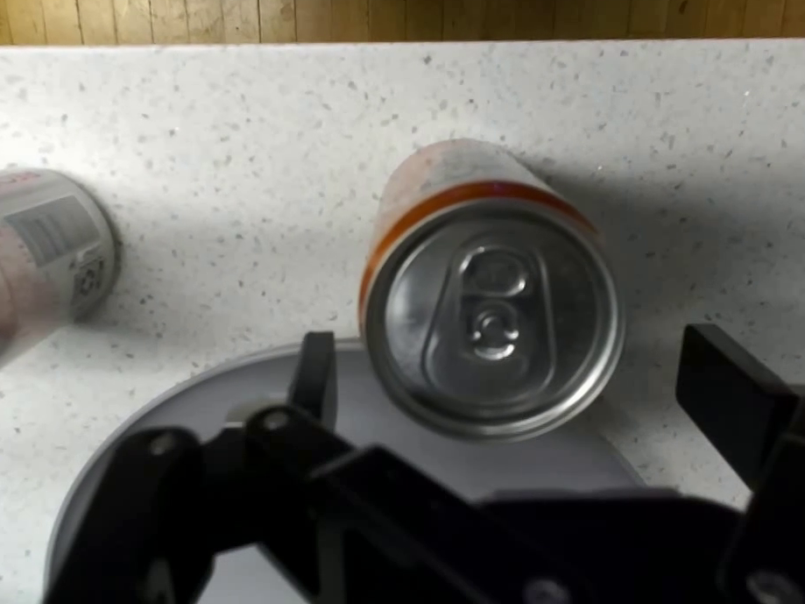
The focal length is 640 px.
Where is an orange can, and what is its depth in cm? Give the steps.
Pixel: (489, 295)
Opposite edges: (366, 264), (624, 325)
Size in the image = sqrt((624 - 366)^2 + (325 - 264)^2) = 265 px
Actual size: about 5.5 cm
Depth = focal length * actual size / size in the image = 640 * 5.5 / 265 = 13.3 cm
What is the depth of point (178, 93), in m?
0.22
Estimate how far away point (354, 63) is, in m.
0.22
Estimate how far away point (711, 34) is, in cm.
100.2
